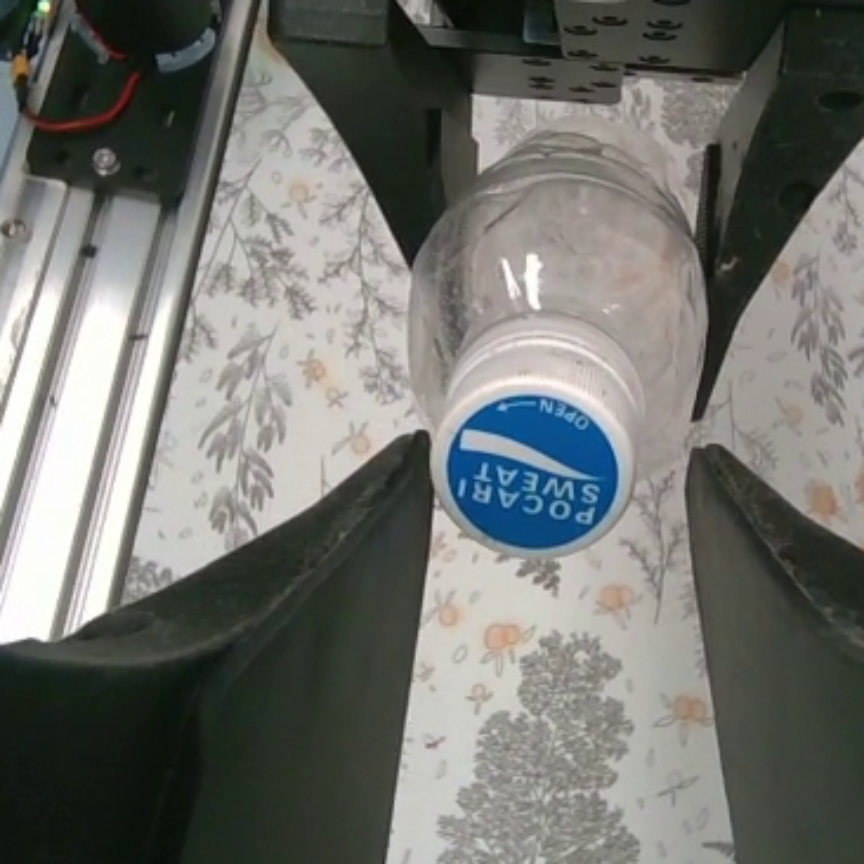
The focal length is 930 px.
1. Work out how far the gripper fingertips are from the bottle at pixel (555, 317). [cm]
2.3 cm
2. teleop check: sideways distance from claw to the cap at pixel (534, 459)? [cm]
0.3 cm to the left
